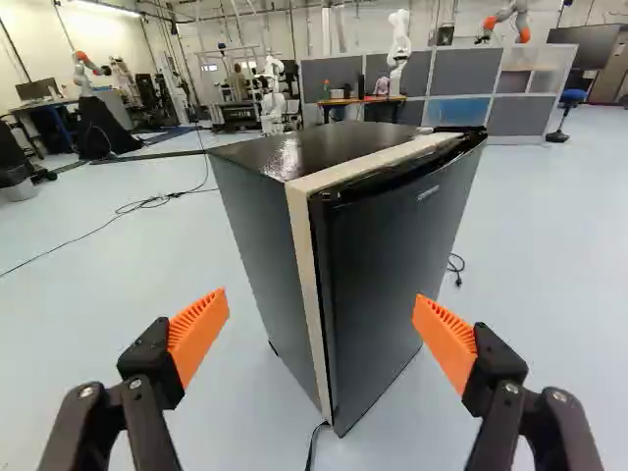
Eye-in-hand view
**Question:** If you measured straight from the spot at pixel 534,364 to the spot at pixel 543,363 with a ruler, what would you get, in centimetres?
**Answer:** 3.6cm or so.

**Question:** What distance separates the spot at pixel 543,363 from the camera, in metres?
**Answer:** It's 0.873m away.

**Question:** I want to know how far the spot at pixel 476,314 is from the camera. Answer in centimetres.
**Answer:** The spot at pixel 476,314 sits about 107.3cm away.

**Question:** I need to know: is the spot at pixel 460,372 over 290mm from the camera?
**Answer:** Nope.

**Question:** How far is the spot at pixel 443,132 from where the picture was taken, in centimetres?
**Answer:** Close to 52.2cm.

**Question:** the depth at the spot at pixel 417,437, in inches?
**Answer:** That's 28.1in.

